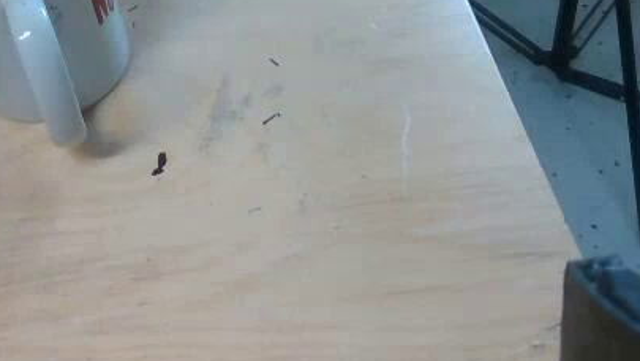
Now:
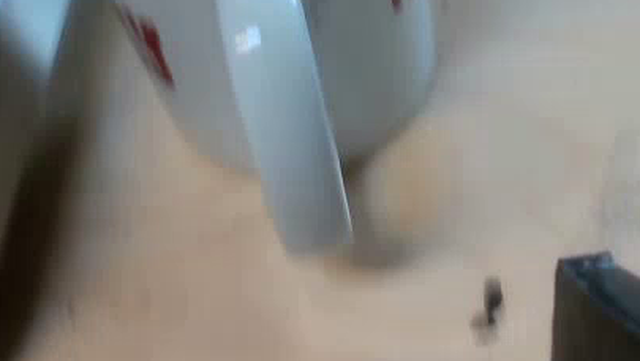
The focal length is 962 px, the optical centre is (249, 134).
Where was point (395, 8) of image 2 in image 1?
[100, 23]
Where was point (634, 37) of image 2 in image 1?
[230, 33]
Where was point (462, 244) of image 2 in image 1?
[146, 141]
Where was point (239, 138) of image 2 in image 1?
[22, 100]
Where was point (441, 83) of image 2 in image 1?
[133, 65]
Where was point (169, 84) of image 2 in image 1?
out of view
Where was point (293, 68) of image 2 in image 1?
[46, 45]
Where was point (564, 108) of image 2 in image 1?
[196, 71]
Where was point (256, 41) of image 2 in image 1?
[28, 33]
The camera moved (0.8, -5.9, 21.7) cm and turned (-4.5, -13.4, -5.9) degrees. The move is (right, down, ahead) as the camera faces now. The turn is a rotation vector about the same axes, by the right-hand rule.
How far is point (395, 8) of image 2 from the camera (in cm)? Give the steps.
Match in image 1: (100, 23)
Lens distortion: small
Corrected for the turn = (100, 23) rotated by (4.5, 13.4, 5.9) degrees = (342, -57)
Disparity in y = -57 − 8 = -65 px
Pixels from centre = -57 − 134 = -191 px
Depth = (focal length × move down − pixels from centre × move ahead) ÷ disparity = (962 × (-5.9) − (-191) × 21.7) ÷ (-65) = (-5675.8 − (-4144.7)) ÷ (-65) = -1531.1 ÷ (-65) = 23.6 cm
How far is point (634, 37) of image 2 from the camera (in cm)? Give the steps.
Match in image 1: (230, 33)
Lens distortion: small
Corrected for the turn = (230, 33) rotated by (4.5, 13.4, 5.9) degrees = (474, -37)
Disparity in x = 474 − 634 = -160 px
Pixels from centre = 474 − 249 = 225 px
Depth = (focal length × move right − pixels from centre × move ahead) ÷ disparity = (962 × 0.8 − 225 × 21.7) ÷ (-160) = (769.6 − 4882.5) ÷ (-160) = -4112.9 ÷ (-160) = 25.7 cm
